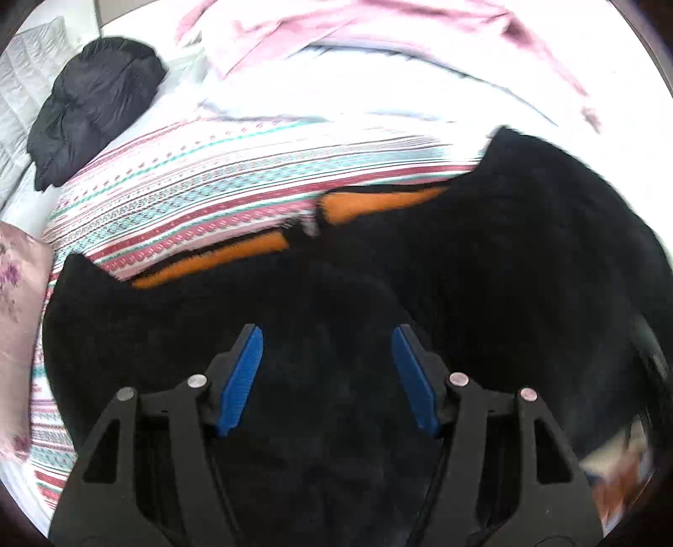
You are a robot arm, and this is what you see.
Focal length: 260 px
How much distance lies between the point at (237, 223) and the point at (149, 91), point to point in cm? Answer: 57.3 centimeters
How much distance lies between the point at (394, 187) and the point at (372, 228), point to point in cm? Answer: 8.0 centimeters
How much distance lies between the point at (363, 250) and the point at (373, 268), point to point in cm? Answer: 2.1 centimeters
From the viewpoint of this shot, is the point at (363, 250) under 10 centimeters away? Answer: no
